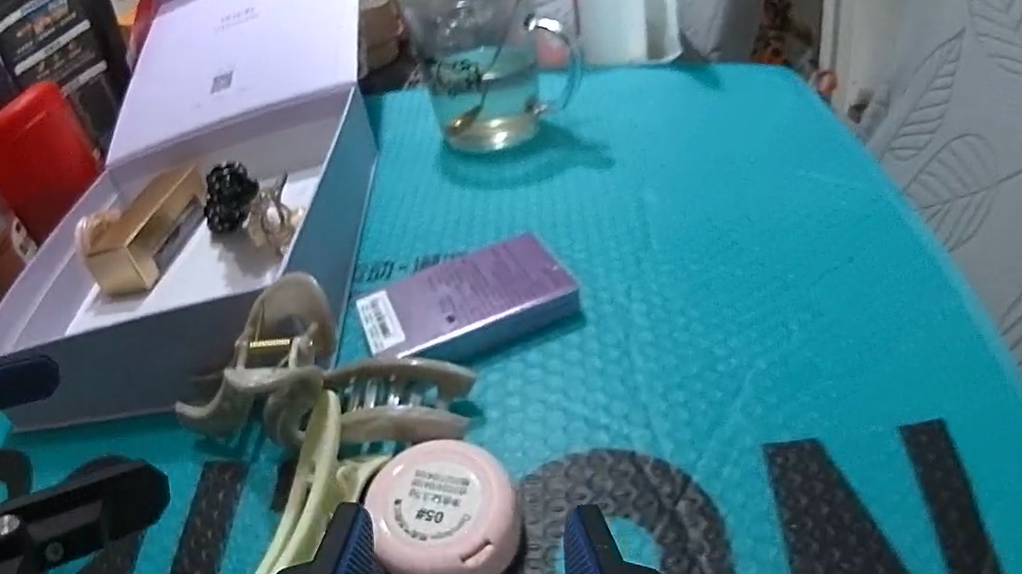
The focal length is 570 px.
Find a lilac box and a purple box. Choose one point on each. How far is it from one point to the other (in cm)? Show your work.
Lilac box: pixel (247, 66), depth ≈ 36.7 cm
Purple box: pixel (487, 298), depth ≈ 23.5 cm
Difference across the image ≈ 27.0 cm
Depth difference = 36.7 - 23.5 = 13.2 cm
Straight-line distance = √(difference across the image² + depth difference²) = √(27.0² + 13.2²) = 30.1 cm
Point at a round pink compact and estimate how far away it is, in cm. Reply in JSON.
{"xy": [446, 522], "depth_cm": 16.5}
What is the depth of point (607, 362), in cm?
22.2
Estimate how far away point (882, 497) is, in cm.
15.6
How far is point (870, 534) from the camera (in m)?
0.149
